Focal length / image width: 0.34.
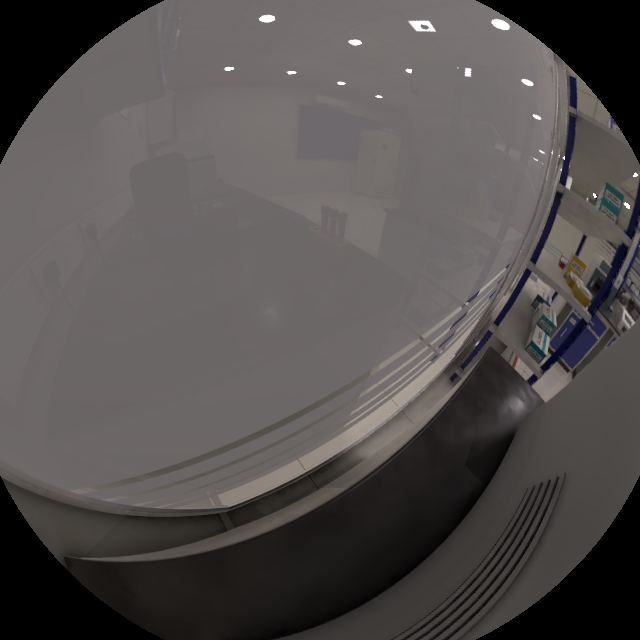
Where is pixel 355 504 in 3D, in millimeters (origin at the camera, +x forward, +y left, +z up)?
(142, -32, -167)

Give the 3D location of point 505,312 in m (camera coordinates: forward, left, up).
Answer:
(0.772, -0.906, 0.037)

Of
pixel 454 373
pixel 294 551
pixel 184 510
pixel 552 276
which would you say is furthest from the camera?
pixel 454 373

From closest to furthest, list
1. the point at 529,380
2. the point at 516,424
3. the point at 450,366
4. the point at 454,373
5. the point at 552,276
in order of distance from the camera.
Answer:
the point at 516,424
the point at 552,276
the point at 529,380
the point at 454,373
the point at 450,366

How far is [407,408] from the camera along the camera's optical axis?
1065 mm

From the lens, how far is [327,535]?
0.389 ft

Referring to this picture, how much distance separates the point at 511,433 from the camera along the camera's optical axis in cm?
17.6

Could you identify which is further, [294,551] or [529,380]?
[529,380]

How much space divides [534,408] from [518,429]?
89 millimetres

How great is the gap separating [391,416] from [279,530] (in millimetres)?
981

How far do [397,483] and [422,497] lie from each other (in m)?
0.033

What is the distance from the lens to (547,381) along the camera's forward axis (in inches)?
44.25

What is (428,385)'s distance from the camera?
1.133 metres

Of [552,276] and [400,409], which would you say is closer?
[552,276]

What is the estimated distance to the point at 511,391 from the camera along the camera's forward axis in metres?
0.223

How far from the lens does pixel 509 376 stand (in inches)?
9.58

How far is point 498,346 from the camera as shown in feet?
4.080

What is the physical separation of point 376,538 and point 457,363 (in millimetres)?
1515

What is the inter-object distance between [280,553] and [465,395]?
0.276m

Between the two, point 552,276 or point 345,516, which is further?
point 552,276

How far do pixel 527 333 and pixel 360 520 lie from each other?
133.4 cm

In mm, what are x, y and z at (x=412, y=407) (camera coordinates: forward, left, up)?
(1069, -524, -496)

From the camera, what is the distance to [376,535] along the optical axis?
117mm
